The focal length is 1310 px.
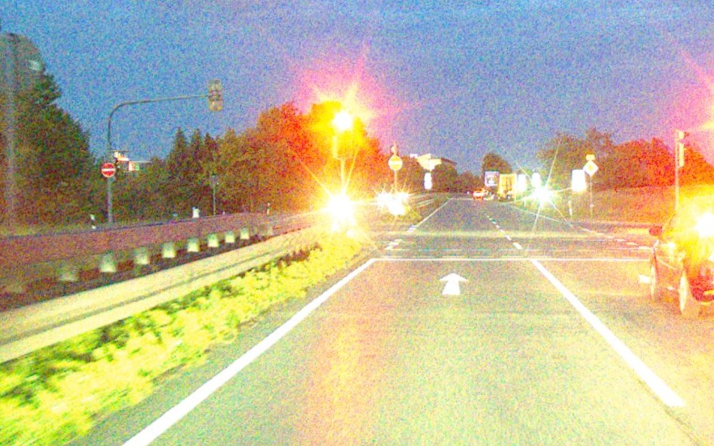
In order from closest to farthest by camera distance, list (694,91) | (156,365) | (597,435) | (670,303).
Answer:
(597,435)
(156,365)
(670,303)
(694,91)

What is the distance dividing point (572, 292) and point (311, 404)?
10437 mm

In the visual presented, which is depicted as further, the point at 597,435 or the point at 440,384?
the point at 440,384

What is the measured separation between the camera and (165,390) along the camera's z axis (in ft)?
33.4

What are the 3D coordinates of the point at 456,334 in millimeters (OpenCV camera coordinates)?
(1075, 1147, 14067)

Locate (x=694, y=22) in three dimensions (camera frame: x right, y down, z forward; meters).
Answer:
(9.02, -5.13, 34.12)

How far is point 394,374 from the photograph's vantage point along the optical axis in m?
10.9

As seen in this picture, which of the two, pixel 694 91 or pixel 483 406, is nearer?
pixel 483 406

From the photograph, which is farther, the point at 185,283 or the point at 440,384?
the point at 185,283

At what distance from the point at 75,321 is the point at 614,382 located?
165 inches

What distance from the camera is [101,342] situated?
36.1ft

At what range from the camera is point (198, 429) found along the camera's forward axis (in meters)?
8.58

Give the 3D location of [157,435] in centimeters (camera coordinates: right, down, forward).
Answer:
(-123, 126, 833)

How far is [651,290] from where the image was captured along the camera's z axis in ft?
65.9

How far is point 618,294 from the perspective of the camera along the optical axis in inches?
757

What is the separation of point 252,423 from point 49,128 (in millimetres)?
56048

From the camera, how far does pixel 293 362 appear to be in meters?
11.9

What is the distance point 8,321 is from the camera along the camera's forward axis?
337 inches

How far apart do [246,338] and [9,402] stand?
20.1 ft

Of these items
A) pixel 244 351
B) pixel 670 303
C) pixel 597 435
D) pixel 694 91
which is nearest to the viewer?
pixel 597 435

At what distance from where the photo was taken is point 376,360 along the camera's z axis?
11901mm

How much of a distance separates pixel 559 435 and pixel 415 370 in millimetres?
3170

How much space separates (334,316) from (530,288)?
5.25 m
